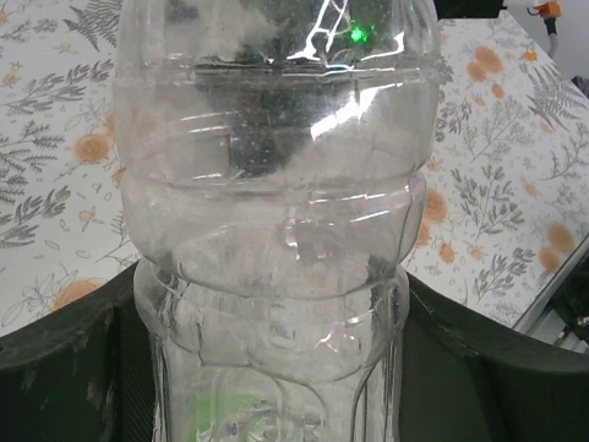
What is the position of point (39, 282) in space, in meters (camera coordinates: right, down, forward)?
(-0.196, 0.047, 0.359)

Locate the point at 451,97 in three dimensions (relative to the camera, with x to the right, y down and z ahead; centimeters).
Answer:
(19.9, -15.8, 61.7)

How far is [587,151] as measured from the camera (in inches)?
26.67

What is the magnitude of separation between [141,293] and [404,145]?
0.066 metres

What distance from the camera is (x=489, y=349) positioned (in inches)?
3.02

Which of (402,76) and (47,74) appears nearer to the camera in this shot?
(402,76)

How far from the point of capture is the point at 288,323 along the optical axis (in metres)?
0.090

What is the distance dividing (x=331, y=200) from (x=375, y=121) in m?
0.016

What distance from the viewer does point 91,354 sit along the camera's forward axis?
83 mm

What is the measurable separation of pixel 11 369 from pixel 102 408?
3.3 cm

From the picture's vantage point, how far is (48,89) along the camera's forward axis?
0.419m

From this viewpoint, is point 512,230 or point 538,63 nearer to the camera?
point 512,230

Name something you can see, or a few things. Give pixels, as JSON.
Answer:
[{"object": "clear bottle", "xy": [271, 151]}]

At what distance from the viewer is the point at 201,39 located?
0.265 ft

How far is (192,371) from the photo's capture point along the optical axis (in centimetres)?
9.3

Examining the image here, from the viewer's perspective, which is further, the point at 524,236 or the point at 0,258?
the point at 524,236

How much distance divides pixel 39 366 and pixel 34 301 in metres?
0.332

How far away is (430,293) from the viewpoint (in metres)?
0.108
